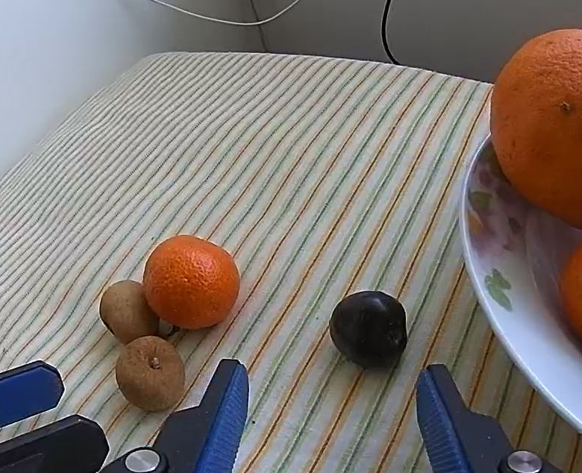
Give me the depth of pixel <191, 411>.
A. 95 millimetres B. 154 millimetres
A.
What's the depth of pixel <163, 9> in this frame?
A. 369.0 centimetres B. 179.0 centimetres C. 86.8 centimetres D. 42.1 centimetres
D.
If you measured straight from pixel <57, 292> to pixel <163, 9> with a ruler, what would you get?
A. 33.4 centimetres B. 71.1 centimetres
A.
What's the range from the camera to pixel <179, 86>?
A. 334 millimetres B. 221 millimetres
A.
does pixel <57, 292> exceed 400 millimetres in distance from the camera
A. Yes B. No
B.
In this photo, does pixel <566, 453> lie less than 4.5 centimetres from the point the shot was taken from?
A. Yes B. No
B.
